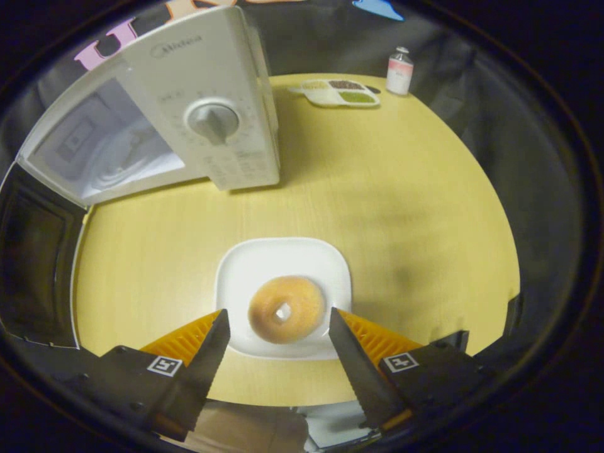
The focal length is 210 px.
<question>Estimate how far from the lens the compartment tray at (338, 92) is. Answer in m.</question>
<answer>0.339</answer>
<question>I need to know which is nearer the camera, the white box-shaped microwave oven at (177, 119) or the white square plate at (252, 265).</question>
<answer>white box-shaped microwave oven</answer>
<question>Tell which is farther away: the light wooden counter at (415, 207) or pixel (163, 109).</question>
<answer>light wooden counter at (415, 207)</answer>
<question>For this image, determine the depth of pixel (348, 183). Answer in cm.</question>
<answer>25.7</answer>
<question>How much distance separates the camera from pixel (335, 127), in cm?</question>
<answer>30.2</answer>
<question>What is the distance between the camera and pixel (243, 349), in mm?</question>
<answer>177</answer>
